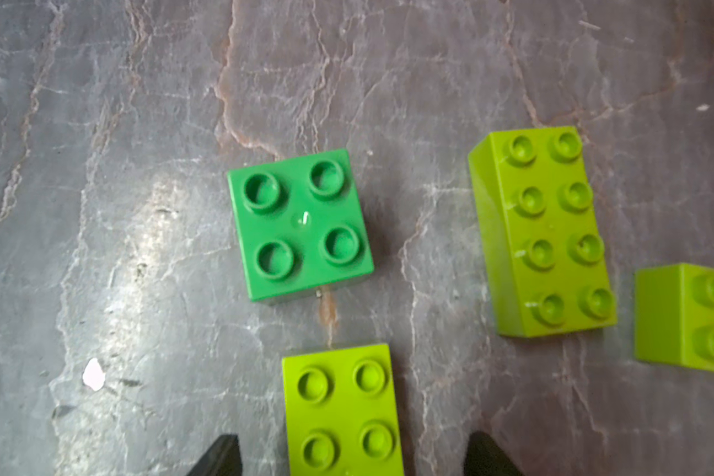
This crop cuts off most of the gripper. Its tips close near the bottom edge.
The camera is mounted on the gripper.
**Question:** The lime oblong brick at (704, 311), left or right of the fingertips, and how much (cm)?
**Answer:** Just about 11.6 cm right.

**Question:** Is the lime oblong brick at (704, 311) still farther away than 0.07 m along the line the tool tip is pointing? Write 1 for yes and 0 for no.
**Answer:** 0

